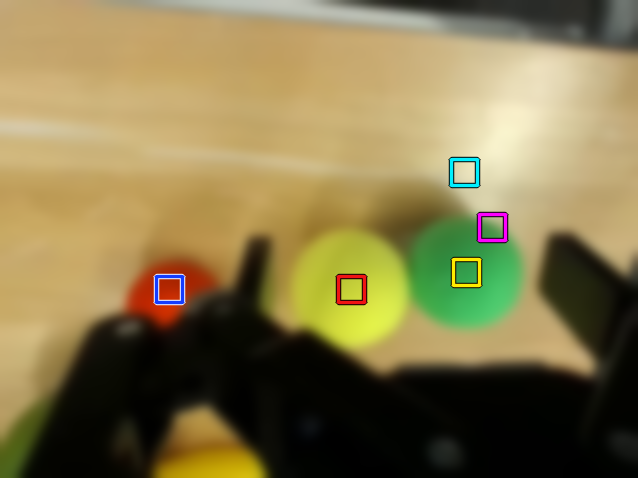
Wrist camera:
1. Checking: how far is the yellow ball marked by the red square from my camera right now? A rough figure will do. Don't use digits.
twenty-three centimetres
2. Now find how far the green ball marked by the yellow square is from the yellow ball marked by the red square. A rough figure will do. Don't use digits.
six centimetres
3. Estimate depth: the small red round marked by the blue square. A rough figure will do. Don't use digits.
twenty-four centimetres
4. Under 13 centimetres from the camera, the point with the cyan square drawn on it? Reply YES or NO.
NO
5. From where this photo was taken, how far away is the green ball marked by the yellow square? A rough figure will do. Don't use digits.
twenty-four centimetres
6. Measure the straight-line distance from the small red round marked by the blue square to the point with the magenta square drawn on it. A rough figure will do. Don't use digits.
sixteen centimetres
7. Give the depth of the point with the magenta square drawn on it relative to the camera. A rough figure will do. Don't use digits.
twenty-five centimetres
